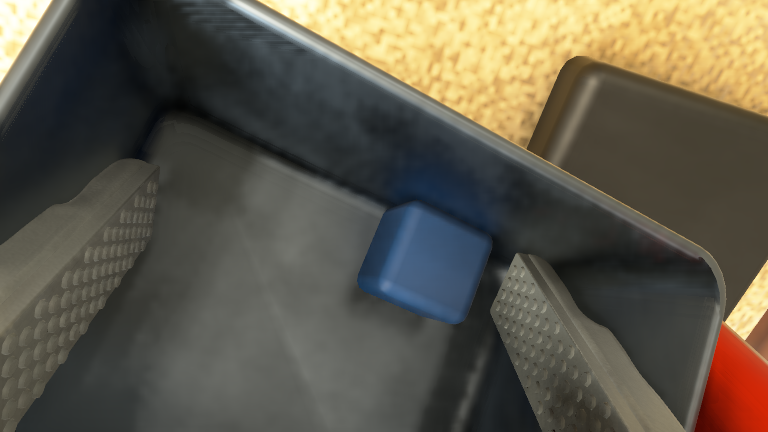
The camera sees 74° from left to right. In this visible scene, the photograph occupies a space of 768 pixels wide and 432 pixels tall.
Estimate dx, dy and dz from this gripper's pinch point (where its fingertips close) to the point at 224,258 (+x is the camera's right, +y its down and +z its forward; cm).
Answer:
(-3.4, 0.4, 0.3)

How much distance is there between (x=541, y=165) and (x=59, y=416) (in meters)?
0.134

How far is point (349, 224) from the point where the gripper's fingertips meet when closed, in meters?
0.016

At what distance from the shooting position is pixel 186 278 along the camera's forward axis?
0.475 feet

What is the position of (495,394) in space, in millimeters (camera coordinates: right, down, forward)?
(34, 55, 158)

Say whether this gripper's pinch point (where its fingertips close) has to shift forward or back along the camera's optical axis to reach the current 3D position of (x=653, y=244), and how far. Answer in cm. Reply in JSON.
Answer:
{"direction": "back", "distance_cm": 4.1}

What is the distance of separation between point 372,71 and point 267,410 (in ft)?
0.351

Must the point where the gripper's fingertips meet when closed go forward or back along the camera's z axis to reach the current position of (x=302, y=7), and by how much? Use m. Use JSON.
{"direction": "forward", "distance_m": 0.043}

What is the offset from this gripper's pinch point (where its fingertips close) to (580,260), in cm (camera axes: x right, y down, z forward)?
(6.4, 0.4, -0.9)

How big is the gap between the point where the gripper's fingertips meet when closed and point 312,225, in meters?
0.016

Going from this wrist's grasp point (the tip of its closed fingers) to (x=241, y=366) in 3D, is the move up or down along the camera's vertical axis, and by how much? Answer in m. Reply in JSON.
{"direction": "down", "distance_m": 0.035}

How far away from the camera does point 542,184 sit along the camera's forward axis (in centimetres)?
9.8

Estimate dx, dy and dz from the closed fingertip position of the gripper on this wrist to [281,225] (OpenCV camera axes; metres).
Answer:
(-0.018, -0.005, 0.009)

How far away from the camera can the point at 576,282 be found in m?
0.144

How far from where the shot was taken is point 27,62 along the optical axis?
70mm

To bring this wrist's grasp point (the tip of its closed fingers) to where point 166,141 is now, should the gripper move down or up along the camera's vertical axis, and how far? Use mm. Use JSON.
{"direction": "up", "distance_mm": 29}

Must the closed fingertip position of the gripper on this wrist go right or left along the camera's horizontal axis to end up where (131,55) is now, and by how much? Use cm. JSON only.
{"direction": "left", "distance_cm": 3.8}

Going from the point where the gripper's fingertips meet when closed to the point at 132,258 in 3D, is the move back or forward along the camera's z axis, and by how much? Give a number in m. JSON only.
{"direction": "back", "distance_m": 0.022}

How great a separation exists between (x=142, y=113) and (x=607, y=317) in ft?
0.421

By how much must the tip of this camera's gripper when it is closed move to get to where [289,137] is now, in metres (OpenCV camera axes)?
(-0.012, -0.029, -0.011)
